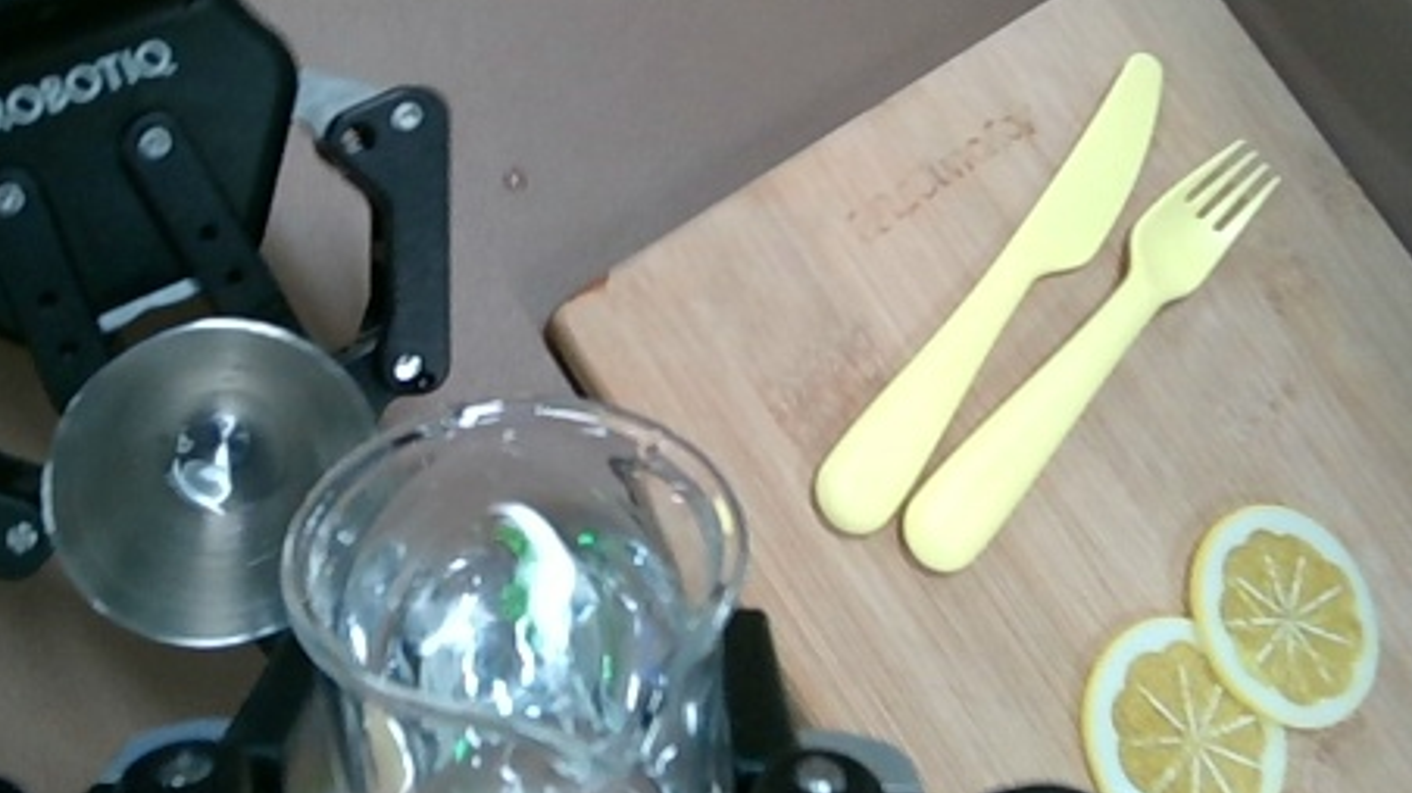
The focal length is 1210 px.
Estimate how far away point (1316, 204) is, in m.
0.370
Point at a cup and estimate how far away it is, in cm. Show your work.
Pixel: (510, 572)
Edges: (329, 688), (720, 688)
Size in the image = 720 - 329 = 391 px
True size ≈ 4.4 cm
Distance = focal length · true size / size in the image = 1210 · 4.4 / 391 = 13.6 cm
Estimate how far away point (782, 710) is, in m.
0.131
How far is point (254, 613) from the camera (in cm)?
19.4
